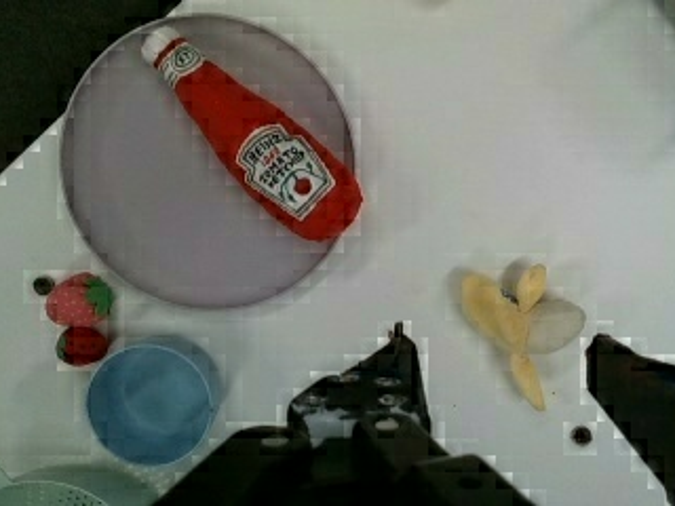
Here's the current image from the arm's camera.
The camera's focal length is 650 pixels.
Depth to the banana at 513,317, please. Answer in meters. 0.56
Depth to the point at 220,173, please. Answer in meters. 0.58
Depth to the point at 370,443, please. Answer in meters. 0.11
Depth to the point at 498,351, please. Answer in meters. 0.57
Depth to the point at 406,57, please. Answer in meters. 0.59
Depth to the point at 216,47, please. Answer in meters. 0.57
